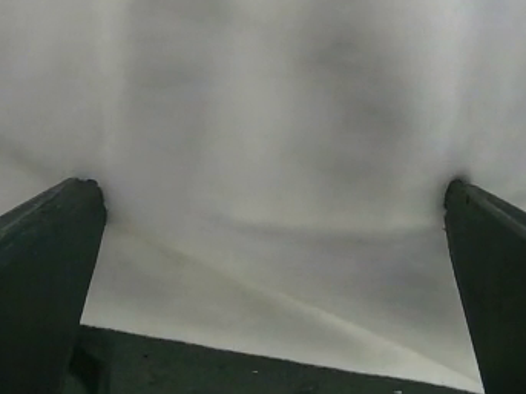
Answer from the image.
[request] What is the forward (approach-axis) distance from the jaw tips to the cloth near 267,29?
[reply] 1.0 inches.
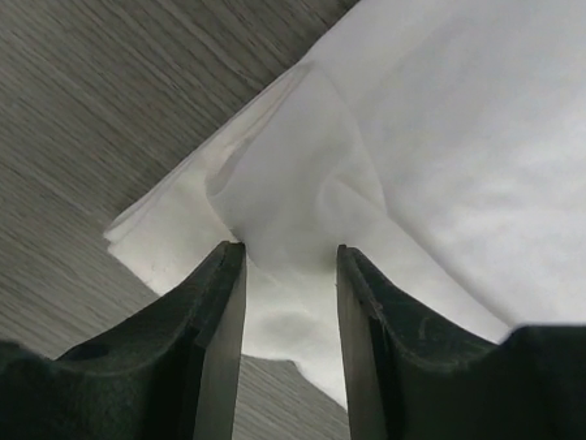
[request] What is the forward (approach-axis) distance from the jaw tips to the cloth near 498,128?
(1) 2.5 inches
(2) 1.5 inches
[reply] 2
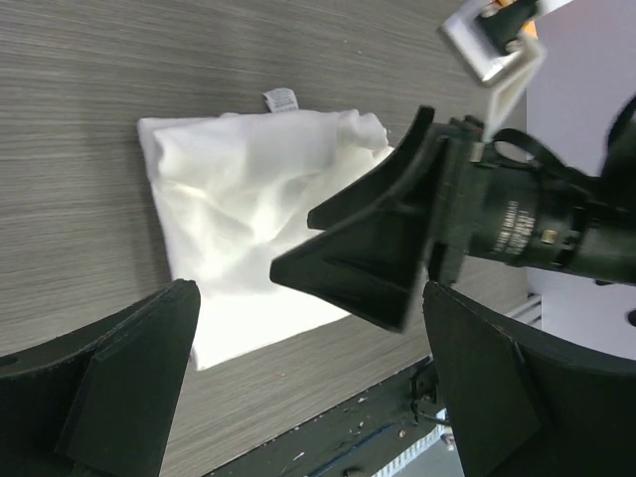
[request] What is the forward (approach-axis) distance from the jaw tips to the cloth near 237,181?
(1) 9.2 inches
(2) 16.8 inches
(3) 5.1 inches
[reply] 3
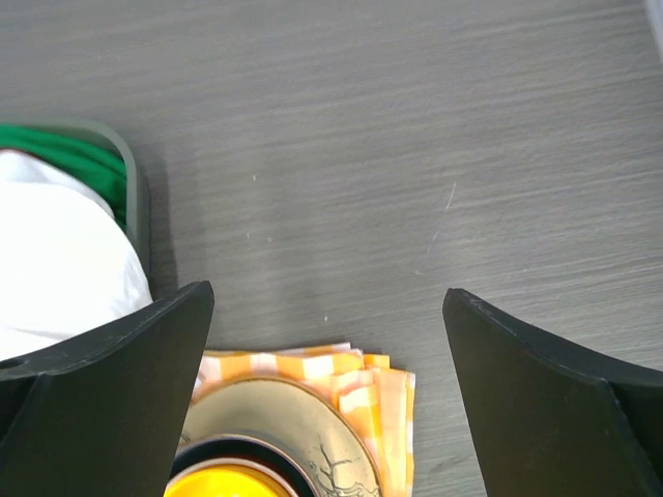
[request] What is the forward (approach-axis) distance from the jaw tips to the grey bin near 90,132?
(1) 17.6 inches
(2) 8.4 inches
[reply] 2
